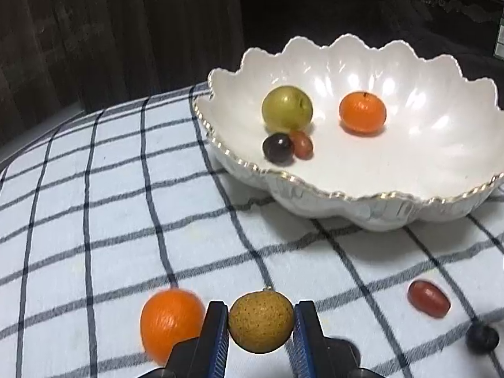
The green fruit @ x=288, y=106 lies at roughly 12.2 in from the camera.
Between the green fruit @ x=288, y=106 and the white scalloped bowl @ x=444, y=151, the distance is 6.2 in.
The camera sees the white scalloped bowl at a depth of 12.0 in.
